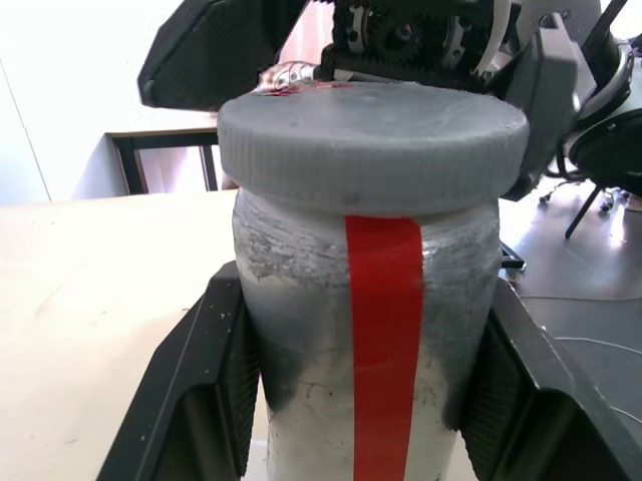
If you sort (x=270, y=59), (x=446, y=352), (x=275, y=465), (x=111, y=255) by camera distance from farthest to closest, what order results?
1. (x=111, y=255)
2. (x=270, y=59)
3. (x=275, y=465)
4. (x=446, y=352)

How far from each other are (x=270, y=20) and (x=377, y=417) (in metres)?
0.099

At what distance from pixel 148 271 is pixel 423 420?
39.5cm

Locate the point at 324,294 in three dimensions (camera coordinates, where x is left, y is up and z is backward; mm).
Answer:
(-1, -8, -58)

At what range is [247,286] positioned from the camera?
0.067 meters

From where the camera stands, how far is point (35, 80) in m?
0.854

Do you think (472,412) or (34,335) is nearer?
(472,412)

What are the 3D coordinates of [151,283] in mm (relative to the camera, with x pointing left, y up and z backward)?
(165, -41, -386)

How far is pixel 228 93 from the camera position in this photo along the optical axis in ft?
0.328

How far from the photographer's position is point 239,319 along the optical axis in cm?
7.0

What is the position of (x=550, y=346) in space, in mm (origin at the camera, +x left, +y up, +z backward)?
(-37, -17, -62)

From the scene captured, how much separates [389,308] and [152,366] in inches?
1.52

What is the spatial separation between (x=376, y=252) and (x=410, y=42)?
0.316 ft

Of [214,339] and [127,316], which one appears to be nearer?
[214,339]

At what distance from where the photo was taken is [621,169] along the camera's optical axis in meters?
0.278

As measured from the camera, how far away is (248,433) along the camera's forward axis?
0.079 metres

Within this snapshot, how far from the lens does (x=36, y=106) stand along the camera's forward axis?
85.6cm

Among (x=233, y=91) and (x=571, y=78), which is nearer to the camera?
(x=571, y=78)

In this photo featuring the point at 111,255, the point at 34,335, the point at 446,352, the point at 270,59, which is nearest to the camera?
the point at 446,352

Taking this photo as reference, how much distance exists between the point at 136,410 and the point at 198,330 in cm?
1.5

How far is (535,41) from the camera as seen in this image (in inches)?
3.21

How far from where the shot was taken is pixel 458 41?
119 millimetres
